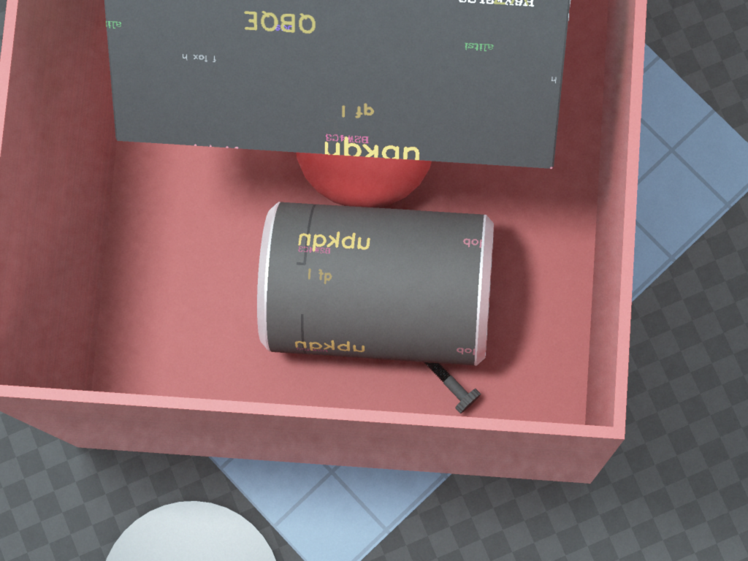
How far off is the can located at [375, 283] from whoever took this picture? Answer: around 88.8 cm
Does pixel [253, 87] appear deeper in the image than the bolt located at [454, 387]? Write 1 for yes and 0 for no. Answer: 0
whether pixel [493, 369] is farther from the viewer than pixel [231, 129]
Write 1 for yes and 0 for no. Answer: 1
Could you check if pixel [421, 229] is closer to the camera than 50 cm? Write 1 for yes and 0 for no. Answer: 0
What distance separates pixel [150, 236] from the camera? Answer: around 97.3 cm
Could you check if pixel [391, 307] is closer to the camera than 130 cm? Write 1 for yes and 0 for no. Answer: 1
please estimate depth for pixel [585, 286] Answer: around 95.6 cm
